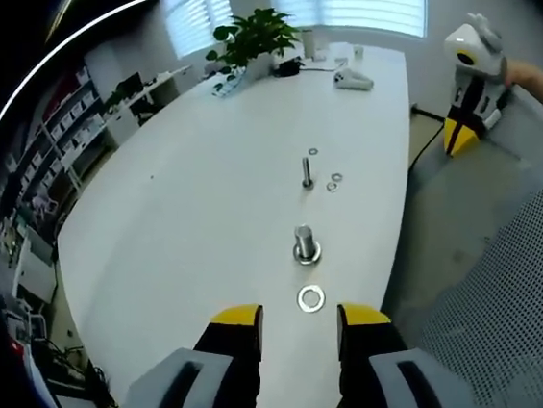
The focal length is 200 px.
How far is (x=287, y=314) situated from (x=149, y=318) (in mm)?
241

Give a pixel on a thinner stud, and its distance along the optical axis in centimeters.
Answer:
(308, 169), 31.4 centimeters

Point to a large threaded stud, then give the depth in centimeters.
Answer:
(306,242), 22.7 centimeters

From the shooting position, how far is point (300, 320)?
0.22 metres

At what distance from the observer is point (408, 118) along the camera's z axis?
419 millimetres

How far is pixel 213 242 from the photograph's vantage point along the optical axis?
1.057 feet

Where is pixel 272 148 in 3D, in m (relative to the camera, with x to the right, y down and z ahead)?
(0.001, -0.122, 0.438)

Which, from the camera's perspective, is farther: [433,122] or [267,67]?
[433,122]

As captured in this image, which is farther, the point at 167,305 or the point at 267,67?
the point at 267,67

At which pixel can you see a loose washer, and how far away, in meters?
(311, 299), 0.232 meters

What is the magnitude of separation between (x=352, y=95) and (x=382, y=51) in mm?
1117

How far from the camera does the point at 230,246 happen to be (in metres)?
0.31

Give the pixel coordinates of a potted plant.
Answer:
(255, 34)

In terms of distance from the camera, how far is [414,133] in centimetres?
138.3

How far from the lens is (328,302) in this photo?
8.83 inches

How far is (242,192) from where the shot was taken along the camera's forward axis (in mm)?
373

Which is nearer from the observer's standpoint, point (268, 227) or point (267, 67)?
point (268, 227)

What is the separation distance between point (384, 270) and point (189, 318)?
0.29 m

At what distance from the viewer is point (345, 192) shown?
0.32 m

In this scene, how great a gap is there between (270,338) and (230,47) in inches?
39.83

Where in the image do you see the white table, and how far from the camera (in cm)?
(186, 212), 38.0 cm

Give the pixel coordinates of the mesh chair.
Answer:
(514, 269)

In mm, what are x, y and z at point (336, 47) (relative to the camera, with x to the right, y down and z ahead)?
(455, -1228, 1169)
